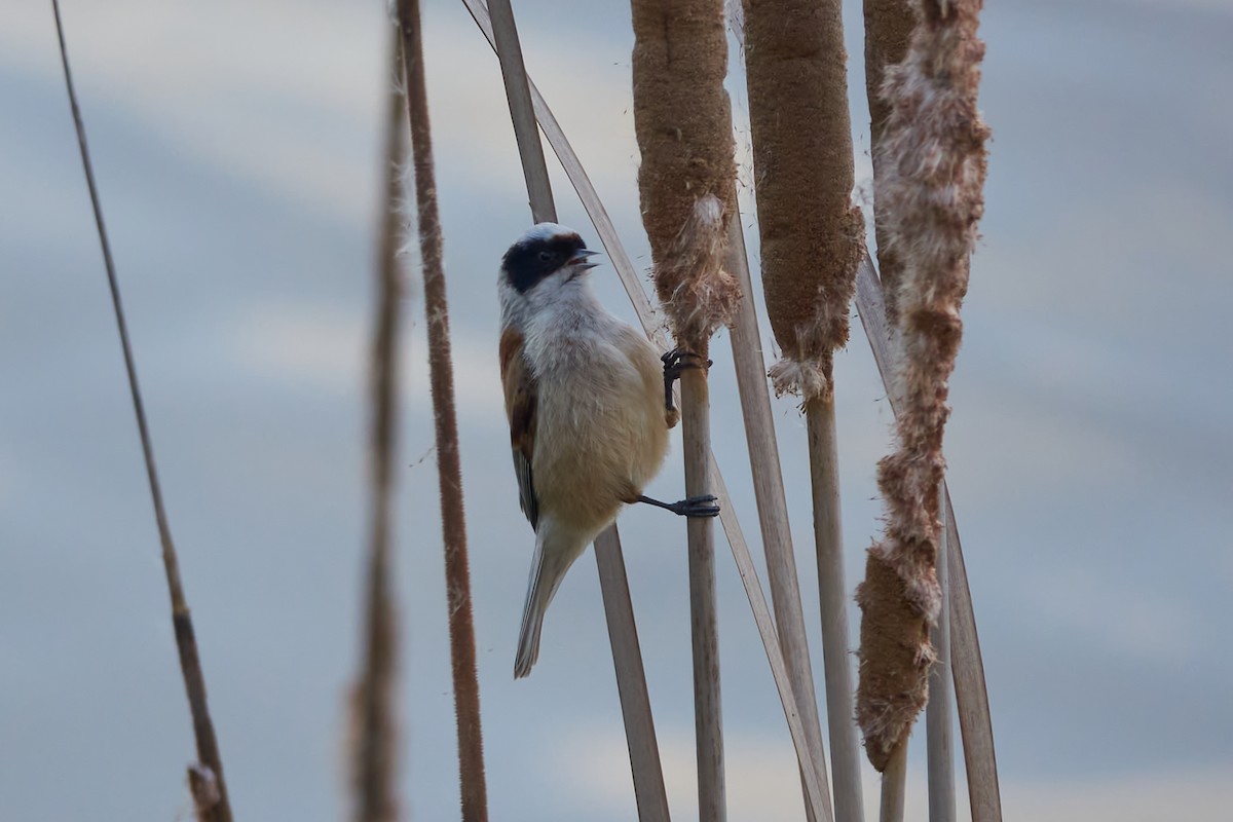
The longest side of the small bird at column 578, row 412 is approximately 0.100 m.
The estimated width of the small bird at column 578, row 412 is 0.038 m.
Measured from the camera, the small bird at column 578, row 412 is 0.396 m away.
